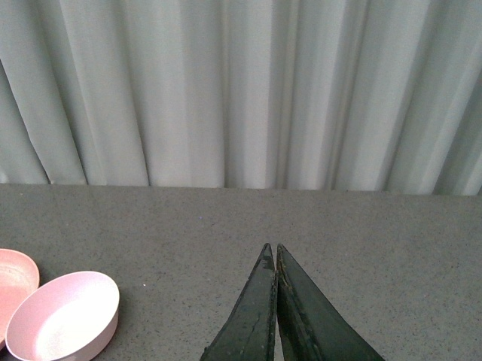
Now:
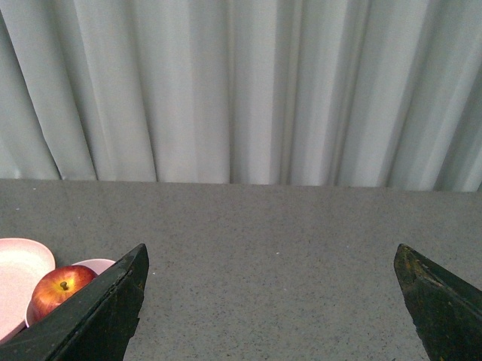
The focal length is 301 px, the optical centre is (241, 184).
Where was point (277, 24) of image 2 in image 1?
[273, 23]
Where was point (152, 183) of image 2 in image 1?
[144, 187]
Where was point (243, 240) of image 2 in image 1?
[238, 248]
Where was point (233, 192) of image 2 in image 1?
[228, 197]
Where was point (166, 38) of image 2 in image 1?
[157, 38]
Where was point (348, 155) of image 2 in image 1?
[346, 158]
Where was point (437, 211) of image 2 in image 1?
[437, 216]
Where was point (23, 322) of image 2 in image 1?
[3, 342]
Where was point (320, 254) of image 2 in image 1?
[318, 263]
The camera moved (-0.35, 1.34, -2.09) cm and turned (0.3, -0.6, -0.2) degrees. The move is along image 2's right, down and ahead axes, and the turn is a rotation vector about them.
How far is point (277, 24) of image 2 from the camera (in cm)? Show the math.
In image 1: (273, 23)
Lens distortion: small
Corrected for the turn = (273, 23) rotated by (-0.3, 0.6, 0.2) degrees = (277, 25)
Shift in y = 25 − 24 = 1 px, too small to triangulate
Depth by eye ≈ 53.9 cm
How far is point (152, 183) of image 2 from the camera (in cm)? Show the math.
In image 1: (144, 187)
Lens distortion: small
Corrected for the turn = (144, 187) rotated by (-0.3, 0.6, 0.2) degrees = (147, 188)
Shift in x = 147 − 152 = -5 px, too small to triangulate
Depth by eye ≈ 71.1 cm
